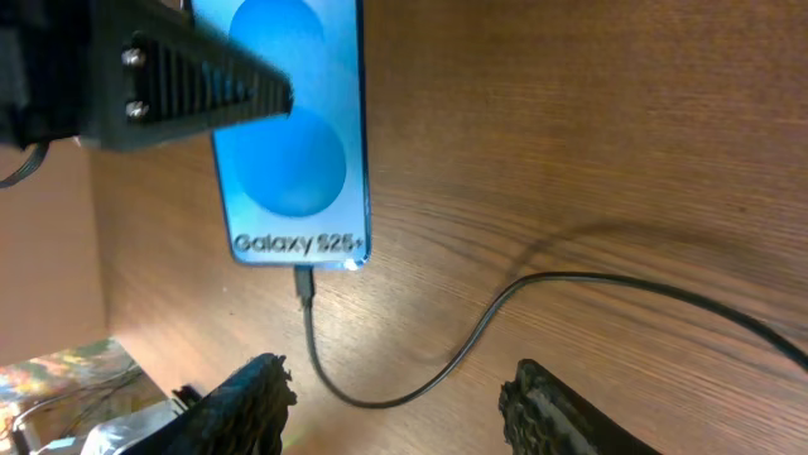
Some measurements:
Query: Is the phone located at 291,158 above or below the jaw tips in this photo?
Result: Above.
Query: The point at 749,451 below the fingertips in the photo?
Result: Yes.
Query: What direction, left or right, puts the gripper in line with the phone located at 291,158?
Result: Left.
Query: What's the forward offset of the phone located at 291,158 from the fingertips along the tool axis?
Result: 5 in.
